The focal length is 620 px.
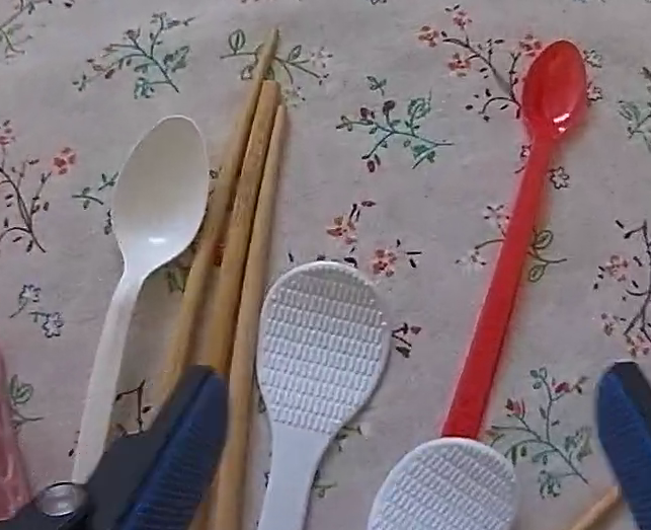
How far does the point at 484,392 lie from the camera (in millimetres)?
210

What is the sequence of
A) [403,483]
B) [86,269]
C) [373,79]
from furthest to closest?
[373,79] → [86,269] → [403,483]

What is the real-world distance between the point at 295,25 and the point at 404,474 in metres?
0.185

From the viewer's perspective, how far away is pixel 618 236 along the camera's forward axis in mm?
230

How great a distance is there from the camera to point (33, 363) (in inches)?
8.33

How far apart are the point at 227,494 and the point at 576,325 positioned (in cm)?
13.9

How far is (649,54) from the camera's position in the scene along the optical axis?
0.254m

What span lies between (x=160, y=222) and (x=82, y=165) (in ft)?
0.158

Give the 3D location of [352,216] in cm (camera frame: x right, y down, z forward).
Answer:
(1.0, -1.8, 23.1)

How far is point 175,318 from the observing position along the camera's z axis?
0.219m

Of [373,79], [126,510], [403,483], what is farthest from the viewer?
[373,79]

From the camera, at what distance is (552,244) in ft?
0.749

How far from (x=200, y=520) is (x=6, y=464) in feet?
0.233

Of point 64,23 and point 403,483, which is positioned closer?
point 403,483

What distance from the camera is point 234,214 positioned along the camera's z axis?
8.89 inches

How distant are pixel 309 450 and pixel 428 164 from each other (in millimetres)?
116

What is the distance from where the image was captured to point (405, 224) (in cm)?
23.0

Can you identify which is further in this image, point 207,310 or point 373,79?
point 373,79

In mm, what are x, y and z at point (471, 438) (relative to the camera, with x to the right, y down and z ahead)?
(49, 61, 207)

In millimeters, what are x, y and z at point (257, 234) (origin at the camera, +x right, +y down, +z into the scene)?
(-24, -11, 224)

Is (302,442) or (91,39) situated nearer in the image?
(302,442)

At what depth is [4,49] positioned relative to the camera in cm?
25.4

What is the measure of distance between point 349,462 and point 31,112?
0.621ft
